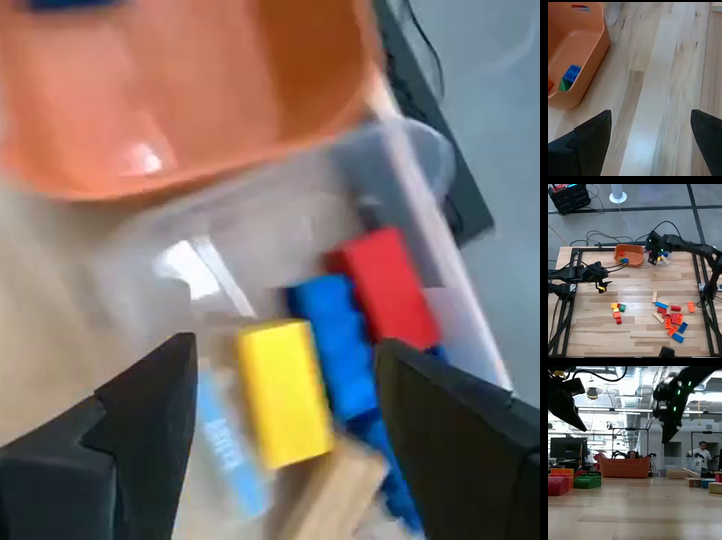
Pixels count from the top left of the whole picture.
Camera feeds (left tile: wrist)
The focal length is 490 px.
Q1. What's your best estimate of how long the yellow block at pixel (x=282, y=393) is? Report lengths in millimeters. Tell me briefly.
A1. The span of the yellow block at pixel (x=282, y=393) along its longest direction is 62 mm.

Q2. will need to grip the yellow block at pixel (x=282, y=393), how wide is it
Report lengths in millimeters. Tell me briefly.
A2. The yellow block at pixel (x=282, y=393) is approximately 34 mm in width.

